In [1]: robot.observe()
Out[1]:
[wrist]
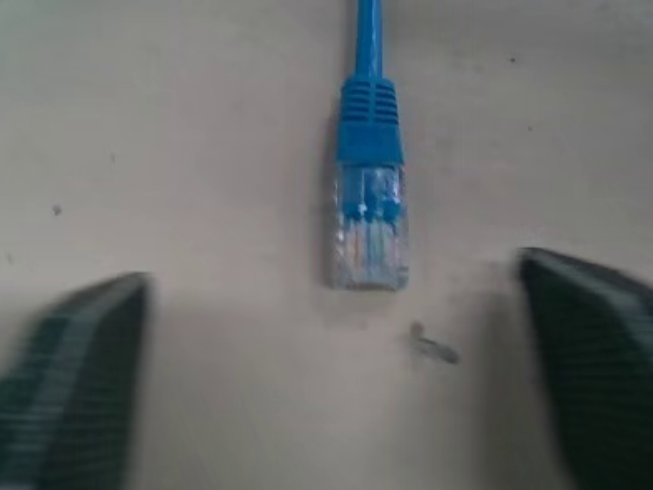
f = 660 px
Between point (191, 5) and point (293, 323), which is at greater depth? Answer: Of the two, point (191, 5) and point (293, 323), the farther is point (191, 5).
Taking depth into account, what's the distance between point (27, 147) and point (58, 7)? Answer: Point (27, 147) and point (58, 7) sit about 3.6 cm from each other.
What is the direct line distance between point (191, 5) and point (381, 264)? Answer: Straight-line distance, point (191, 5) to point (381, 264): 6.9 cm.
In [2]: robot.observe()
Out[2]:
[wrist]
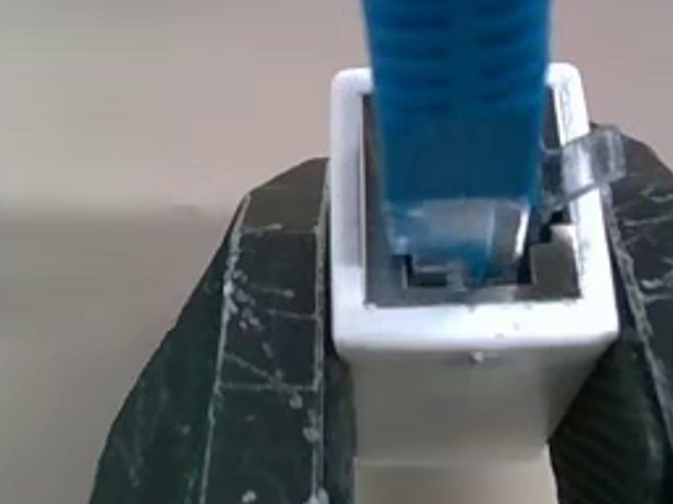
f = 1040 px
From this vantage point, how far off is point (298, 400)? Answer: Seen from the camera, point (298, 400) lies at a depth of 6.6 cm.
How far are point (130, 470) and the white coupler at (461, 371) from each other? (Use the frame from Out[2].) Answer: The distance separating point (130, 470) and the white coupler at (461, 371) is roughly 2.3 cm.
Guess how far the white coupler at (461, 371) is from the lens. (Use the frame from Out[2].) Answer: Seen from the camera, the white coupler at (461, 371) lies at a depth of 7.3 cm.
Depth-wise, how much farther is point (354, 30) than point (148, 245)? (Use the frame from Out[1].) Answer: Relative to the camera, point (354, 30) is deeper than point (148, 245) by 2.7 cm.
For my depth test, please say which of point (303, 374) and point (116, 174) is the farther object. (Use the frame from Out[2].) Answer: Ranking point (303, 374) and point (116, 174) by depth, the farther comes out as point (116, 174).
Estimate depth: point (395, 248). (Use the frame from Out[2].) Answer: Seen from the camera, point (395, 248) lies at a depth of 7.0 cm.
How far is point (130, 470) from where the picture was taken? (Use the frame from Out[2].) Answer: The z-distance from the camera to point (130, 470) is 6.5 cm.
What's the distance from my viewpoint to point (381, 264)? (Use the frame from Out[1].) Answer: The camera depth at point (381, 264) is 10.6 cm.
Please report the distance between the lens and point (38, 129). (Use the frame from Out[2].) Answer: Seen from the camera, point (38, 129) lies at a depth of 11.7 cm.
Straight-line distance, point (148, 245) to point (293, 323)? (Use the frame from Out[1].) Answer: The vector from point (148, 245) to point (293, 323) has a length of 2.7 cm.
